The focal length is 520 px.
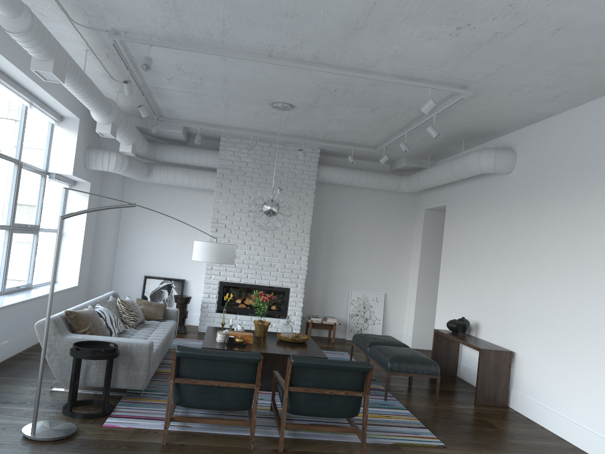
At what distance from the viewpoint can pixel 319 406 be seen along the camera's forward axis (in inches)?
158

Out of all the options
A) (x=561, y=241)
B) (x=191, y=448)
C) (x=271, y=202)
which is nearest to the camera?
(x=191, y=448)

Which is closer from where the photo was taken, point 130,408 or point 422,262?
point 130,408

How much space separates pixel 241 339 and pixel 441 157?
4.70 metres

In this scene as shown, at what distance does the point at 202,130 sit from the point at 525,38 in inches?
221

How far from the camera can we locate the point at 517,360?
581 cm

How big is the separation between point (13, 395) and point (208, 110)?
13.6ft

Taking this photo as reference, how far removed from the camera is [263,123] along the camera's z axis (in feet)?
24.5

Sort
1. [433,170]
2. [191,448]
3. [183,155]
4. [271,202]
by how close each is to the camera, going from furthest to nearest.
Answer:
[183,155] → [433,170] → [271,202] → [191,448]

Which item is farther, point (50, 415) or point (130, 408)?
point (130, 408)

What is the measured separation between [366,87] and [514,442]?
364cm

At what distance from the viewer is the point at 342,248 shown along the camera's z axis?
30.9 ft

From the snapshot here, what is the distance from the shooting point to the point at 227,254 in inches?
206

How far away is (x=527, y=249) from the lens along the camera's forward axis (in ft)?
19.2

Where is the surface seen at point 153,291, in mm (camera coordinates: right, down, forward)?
(-2515, 1095, 8867)

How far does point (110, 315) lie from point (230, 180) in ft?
12.1

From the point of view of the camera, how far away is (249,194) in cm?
863

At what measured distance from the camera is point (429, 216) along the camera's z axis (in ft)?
30.3

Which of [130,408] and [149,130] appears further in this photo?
[149,130]

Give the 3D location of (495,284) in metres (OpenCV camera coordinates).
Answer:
(2.39, 0.70, 6.47)

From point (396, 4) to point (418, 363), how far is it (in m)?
3.63

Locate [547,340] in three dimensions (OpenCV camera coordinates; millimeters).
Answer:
(2492, 1148, 5318)

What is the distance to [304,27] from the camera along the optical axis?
4114 mm
